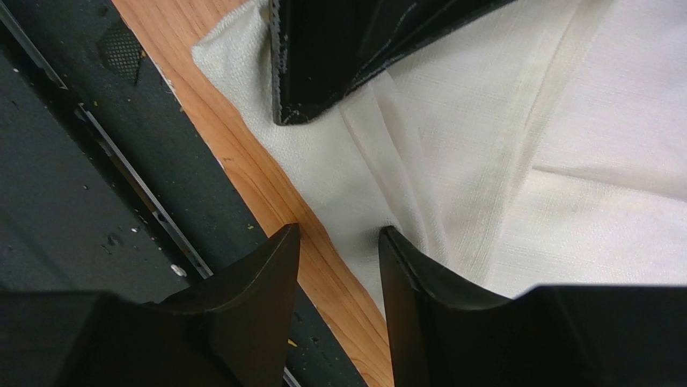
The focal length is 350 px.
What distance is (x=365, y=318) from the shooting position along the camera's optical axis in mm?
173

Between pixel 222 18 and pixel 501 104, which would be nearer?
pixel 222 18

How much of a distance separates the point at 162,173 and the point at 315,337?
0.117 m

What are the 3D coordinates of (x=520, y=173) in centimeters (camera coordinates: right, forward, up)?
(8.2, 15.5, 0.9)

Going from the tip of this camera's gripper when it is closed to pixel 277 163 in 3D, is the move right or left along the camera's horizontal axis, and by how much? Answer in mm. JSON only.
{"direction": "left", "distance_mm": 25}

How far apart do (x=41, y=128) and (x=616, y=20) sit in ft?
0.757

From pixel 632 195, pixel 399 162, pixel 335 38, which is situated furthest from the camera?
pixel 632 195

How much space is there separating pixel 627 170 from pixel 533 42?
8.2 centimetres

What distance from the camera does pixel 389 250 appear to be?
112 millimetres

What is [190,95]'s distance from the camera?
13.0 cm

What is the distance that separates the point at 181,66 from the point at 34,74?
5.2 cm

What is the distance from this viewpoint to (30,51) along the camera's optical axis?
0.131m

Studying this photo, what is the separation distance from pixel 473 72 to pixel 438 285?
3.87 inches

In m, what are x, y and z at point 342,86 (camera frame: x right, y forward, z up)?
(0.001, 0.107, 0.033)

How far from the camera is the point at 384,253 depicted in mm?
125

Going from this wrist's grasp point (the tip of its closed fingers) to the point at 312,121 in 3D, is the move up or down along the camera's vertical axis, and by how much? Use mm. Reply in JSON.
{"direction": "up", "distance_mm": 44}

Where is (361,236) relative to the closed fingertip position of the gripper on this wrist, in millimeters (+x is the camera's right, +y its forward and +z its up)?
(10, 4, -2)

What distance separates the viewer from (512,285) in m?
0.175

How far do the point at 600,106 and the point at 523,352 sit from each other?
0.163 m

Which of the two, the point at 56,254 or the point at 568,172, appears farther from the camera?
the point at 568,172

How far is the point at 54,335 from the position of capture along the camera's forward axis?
0.104 feet

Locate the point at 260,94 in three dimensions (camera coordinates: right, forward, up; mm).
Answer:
(-29, 125, 36)

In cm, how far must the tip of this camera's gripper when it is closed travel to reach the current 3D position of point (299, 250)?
1.8

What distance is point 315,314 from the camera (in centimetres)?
18.6

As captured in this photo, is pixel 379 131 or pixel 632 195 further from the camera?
pixel 632 195

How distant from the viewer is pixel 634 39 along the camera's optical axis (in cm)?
14.6

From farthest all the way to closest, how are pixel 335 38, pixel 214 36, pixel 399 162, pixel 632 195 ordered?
pixel 632 195
pixel 399 162
pixel 214 36
pixel 335 38
